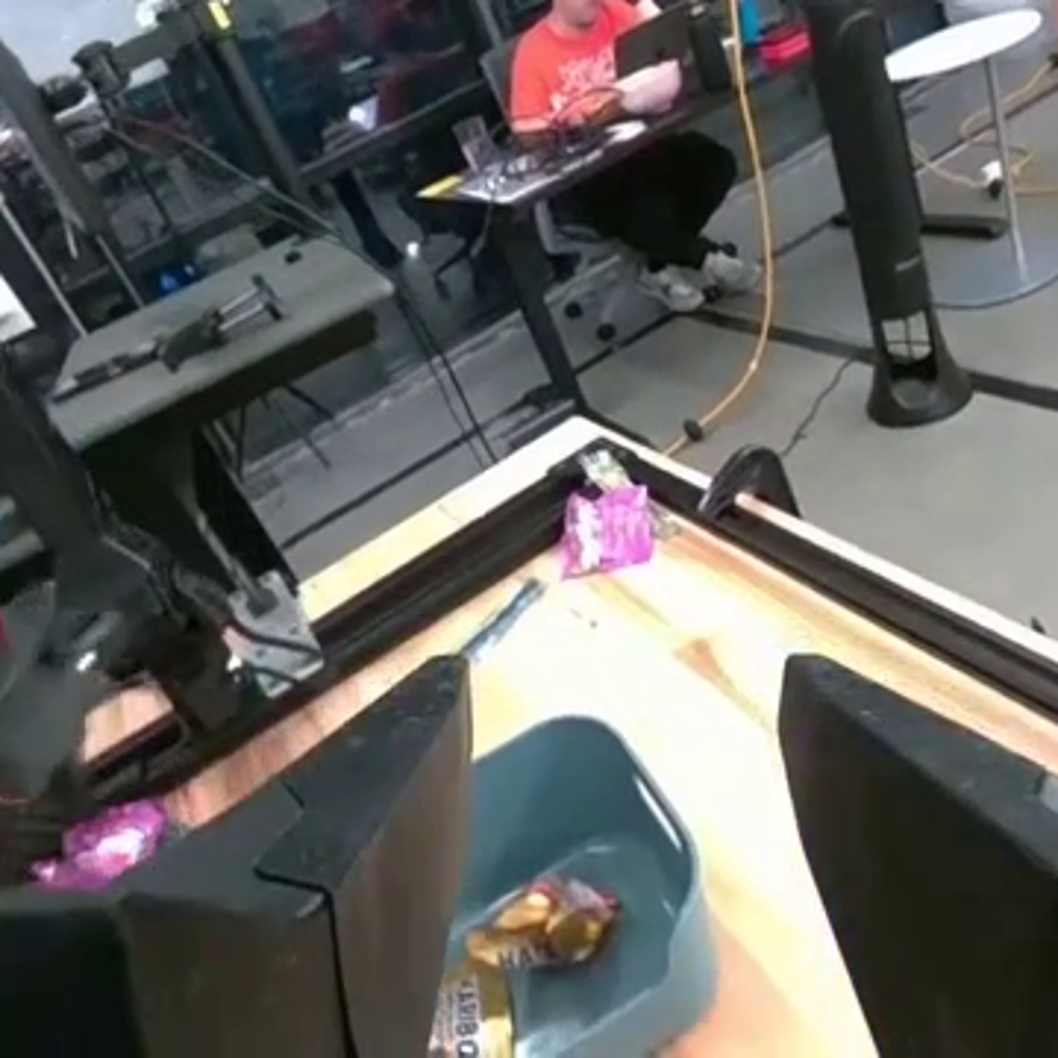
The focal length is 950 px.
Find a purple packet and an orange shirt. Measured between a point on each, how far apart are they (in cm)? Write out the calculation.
Purple packet: pixel (606, 542), depth ~ 73.0 cm
Orange shirt: pixel (562, 63), depth ~ 293.9 cm
Offset in the image plane ~ 145.7 cm
Depth offset = 293.9 - 73.0 = 220.9 cm
Distance = sqrt(offset in the image plane**2 + depth offset**2) = sqrt(145.7**2 + 220.9**2) = 264.6 cm
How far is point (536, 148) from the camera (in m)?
2.58
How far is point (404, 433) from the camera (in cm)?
338.4
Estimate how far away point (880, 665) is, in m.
0.54
